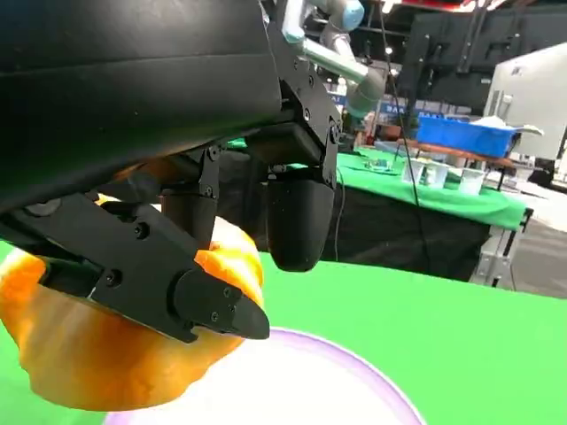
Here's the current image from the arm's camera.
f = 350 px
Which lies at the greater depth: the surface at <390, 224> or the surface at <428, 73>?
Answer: The surface at <428, 73>.
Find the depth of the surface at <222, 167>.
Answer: About 894 millimetres.
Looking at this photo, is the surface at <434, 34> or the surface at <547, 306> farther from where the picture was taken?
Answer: The surface at <434, 34>.
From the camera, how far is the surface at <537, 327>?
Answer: About 430 millimetres.
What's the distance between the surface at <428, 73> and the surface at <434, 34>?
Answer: About 225 millimetres.
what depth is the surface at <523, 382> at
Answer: About 321 millimetres.
